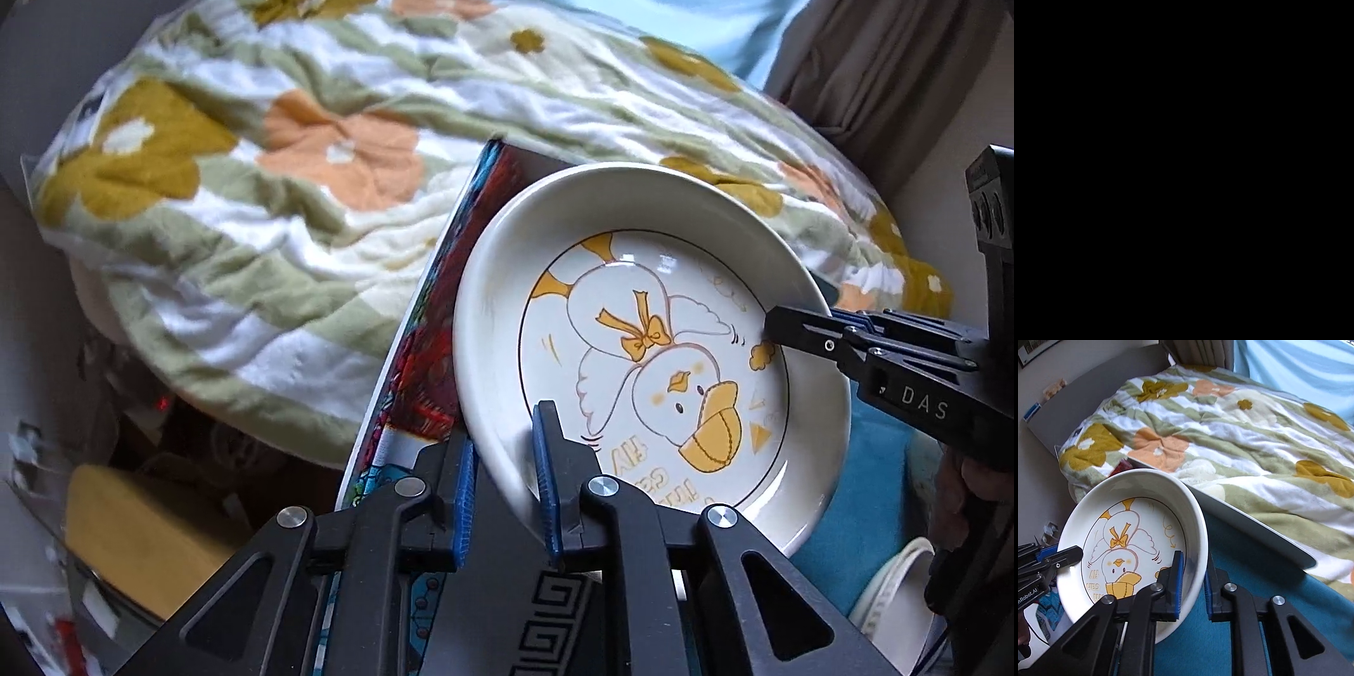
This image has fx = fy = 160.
* **the point at (x=1081, y=605) z-depth:** 4.3 inches
* **camera-to-grey board at pixel (x=1250, y=521) distance:** 5.6 inches
* **est. distance the grey board at pixel (x=1250, y=521) to the teal mat at pixel (x=1212, y=643):** 5.1 inches
* **farther item, the point at (x=1267, y=476) vs the teal mat at pixel (x=1212, y=643):** The point at (x=1267, y=476)
* **the point at (x=1094, y=589) compared to the point at (x=1067, y=525), nearer:** The point at (x=1094, y=589)
* **the point at (x=1111, y=573)–the point at (x=1067, y=525) distance:** 3.2 inches
